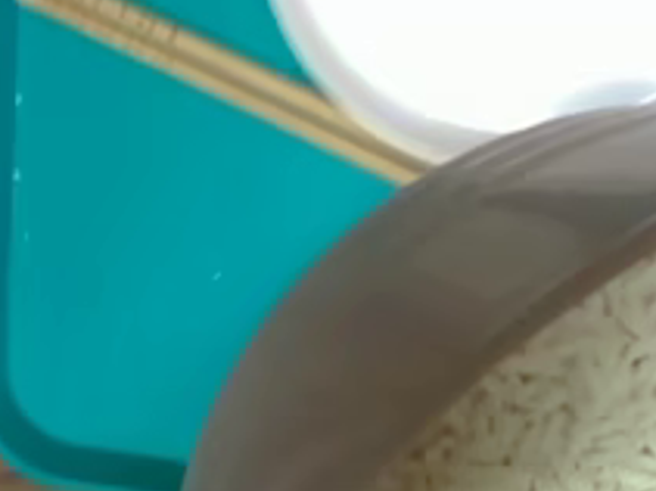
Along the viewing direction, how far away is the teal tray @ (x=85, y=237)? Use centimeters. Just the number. 39.5
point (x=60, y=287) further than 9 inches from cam Yes.
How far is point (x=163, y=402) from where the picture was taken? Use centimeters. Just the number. 39.6
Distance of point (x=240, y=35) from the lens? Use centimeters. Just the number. 38.0
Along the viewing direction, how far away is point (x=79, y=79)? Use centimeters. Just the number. 39.0
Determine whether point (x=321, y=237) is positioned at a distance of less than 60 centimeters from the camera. Yes.
